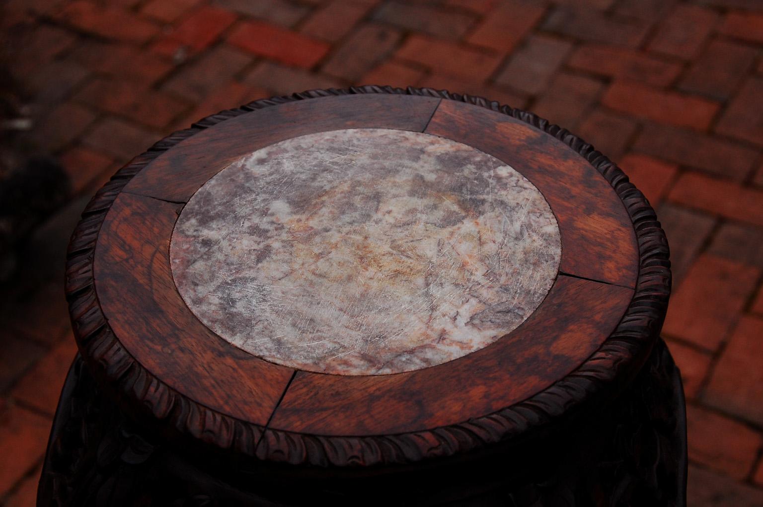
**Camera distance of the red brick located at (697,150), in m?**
1.673 metres.

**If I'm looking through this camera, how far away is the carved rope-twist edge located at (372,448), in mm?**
798 millimetres.

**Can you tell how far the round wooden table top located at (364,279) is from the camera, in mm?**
902 millimetres.

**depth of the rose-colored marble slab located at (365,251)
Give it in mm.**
924 millimetres.

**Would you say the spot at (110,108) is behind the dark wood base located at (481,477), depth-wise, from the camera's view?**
Yes.

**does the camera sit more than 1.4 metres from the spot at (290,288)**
No.

